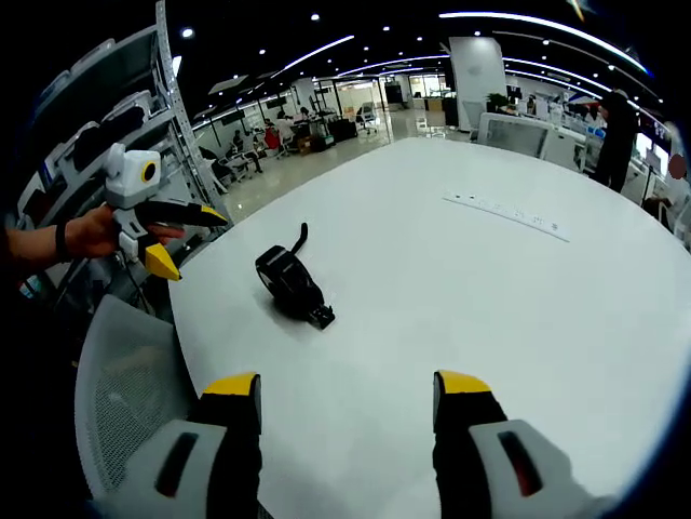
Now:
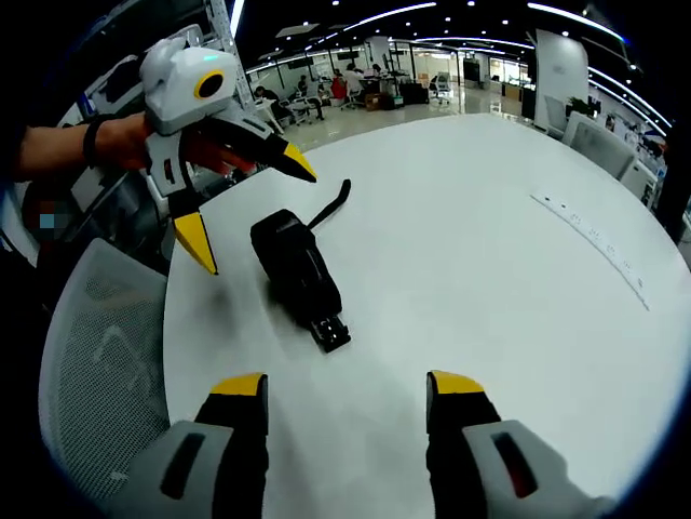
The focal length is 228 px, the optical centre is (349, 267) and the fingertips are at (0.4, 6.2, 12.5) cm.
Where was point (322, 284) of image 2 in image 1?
[309, 288]
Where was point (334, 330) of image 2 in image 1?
[323, 313]
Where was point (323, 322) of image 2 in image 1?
[315, 311]
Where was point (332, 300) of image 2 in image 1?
[318, 298]
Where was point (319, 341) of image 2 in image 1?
[315, 322]
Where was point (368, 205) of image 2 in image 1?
[324, 240]
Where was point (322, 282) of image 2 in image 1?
[309, 287]
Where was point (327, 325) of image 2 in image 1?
[318, 312]
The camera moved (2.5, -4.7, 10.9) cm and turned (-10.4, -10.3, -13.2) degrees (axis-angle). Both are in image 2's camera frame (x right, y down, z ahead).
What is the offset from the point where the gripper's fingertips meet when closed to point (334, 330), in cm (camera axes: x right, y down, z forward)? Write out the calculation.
Match in image 1: (323, 313)
Lens distortion: small
Without the rotation = (323, 313) rotated by (10.4, 10.3, 13.2) degrees = (359, 269)
Parallax in y = 269 - 330 = -61 px
Pixels from centre = 269 - 267 = 2 px
Depth = (focal length · move down - pixels from centre · move ahead) / parallax = (228 · (-4.7) - 2 · 10.9) / (-61) = (-1071.6 - 21.8) / (-61) = -1093.4 / (-61) = 17.9 cm
Right of the camera ≈ -1.2 cm
Down from the camera ≈ 5.1 cm
Offset = (right, down, depth) - fingertips = (-1.2, 5.1, 17.9) - (0.4, 6.2, 12.5) = (-1.6, -1.1, 5.4) cm
Is that point where the fingertips would close? no
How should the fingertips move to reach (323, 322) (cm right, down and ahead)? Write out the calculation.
Match in image 1: (315, 311)
Lens distortion: small
Without the rotation = (315, 311) rotated by (10.4, 10.3, 13.2) degrees = (352, 265)
Parallax in y = 265 - 322 = -57 px
Pixels from centre = 265 - 267 = -2 px
Depth = (focal length · move down - pixels from centre · move ahead) / parallax = (228 · (-4.7) - (-2) · 10.9) / (-57) = (-1071.6 - (-21.8)) / (-57) = -1049.8 / (-57) = 18.4 cm
Right of the camera = (x - centre x) · depth / focal length = (323 - 349) · 18.4 / 228 = -2.1 cm
Down from the camera = (y - centre y) · depth / focal length = (322 - 267) · 18.4 / 228 = 4.4 cm
Offset = (right, down, depth) - fingertips = (-2.1, 4.4, 18.4) - (0.4, 6.2, 12.5) = (-2.5, -1.8, 5.9) cm
Is that point where the fingertips would close? no
